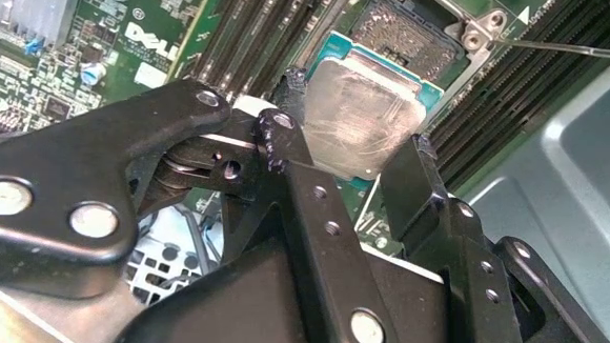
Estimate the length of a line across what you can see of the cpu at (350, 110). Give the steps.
Physical size: about 4.1 cm
Edge pixels: (305, 84), (403, 140)
Size in pixels = sqrt((403 - 305)^2 + (140 - 84)^2) = 113 px
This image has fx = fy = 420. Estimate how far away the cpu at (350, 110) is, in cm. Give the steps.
Depth = focal length * physical size / size in pixels = 420 * 4.1 / 113 = 15.2 cm
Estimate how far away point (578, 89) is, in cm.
21.0
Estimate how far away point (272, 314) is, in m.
0.063
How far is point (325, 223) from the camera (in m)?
0.077
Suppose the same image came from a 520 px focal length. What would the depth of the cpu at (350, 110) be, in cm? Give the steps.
Depth = focal length * physical size / size in pixels = 520 * 4.1 / 113 = 18.9 cm
